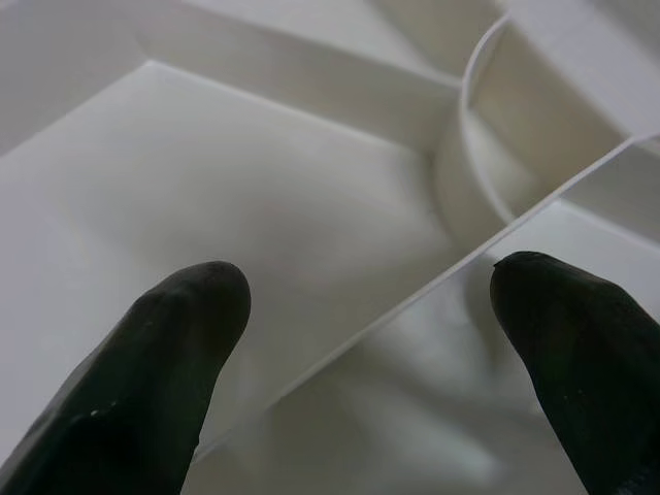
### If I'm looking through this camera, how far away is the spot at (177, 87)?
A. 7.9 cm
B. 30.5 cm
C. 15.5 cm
C

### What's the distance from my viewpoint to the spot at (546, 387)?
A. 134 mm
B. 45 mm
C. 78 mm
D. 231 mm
C

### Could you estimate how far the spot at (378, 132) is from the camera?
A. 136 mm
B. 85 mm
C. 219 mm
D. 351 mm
A

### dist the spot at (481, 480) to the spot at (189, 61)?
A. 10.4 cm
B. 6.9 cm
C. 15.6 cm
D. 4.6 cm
C

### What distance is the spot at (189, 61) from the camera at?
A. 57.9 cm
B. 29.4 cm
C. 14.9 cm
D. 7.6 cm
C

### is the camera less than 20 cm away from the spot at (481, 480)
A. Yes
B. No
A

